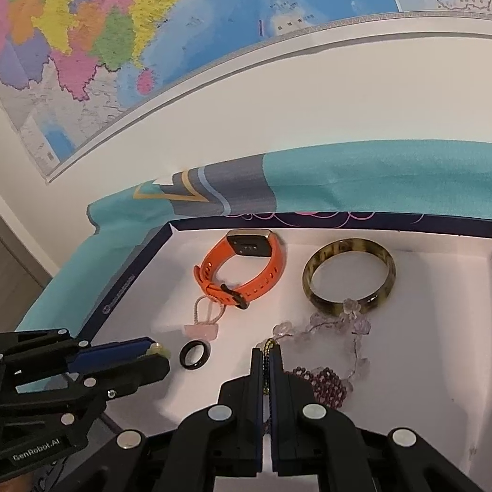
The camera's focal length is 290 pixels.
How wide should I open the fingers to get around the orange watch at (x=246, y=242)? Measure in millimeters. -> roughly 65 millimeters
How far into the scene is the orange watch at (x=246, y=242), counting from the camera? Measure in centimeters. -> The orange watch at (x=246, y=242) sits about 22.7 centimeters away.
